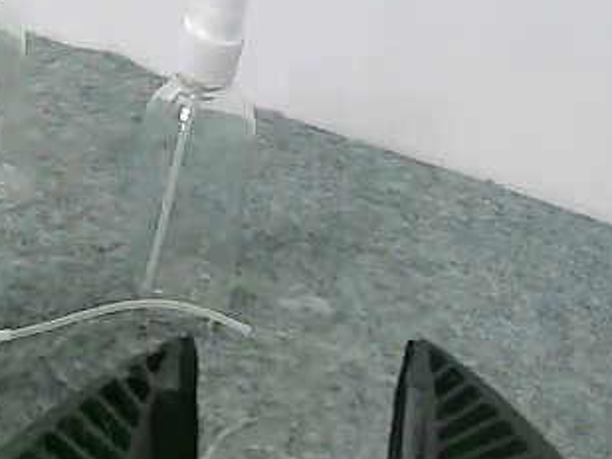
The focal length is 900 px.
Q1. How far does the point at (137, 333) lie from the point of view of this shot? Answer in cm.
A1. Close to 31.7 centimeters.

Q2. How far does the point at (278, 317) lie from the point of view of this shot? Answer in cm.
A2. Close to 33.3 centimeters.

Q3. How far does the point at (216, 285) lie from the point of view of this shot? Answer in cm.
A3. Close to 33.2 centimeters.

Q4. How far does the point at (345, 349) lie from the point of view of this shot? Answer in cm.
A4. Close to 32.4 centimeters.

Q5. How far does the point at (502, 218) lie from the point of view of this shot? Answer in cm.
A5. Close to 40.2 centimeters.

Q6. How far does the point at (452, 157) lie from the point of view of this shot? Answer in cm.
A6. Close to 44.3 centimeters.

